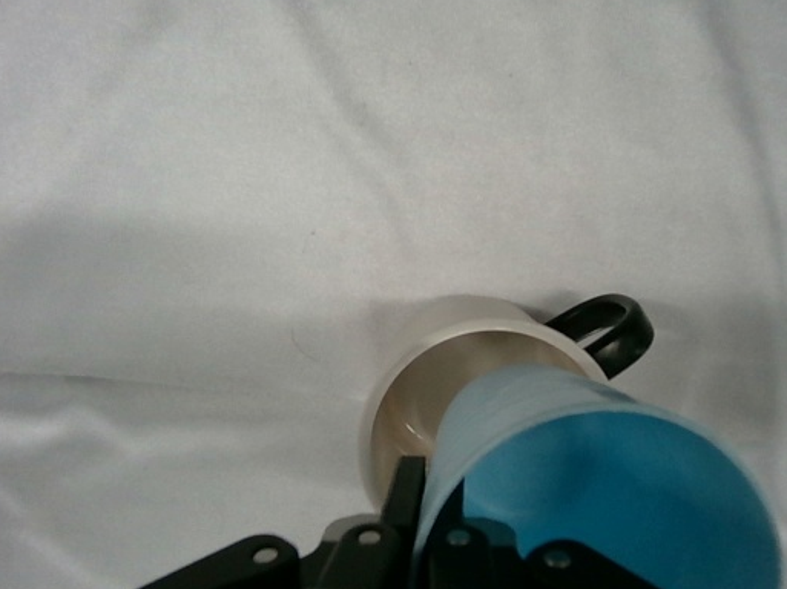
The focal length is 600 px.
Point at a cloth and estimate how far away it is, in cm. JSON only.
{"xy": [266, 131], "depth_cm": 27.3}
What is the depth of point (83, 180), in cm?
26.9
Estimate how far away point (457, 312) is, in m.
0.269
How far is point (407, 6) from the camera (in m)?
0.271
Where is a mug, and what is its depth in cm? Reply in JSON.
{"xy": [470, 347], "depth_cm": 27.9}
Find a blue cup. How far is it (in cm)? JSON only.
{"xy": [559, 457], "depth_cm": 19.8}
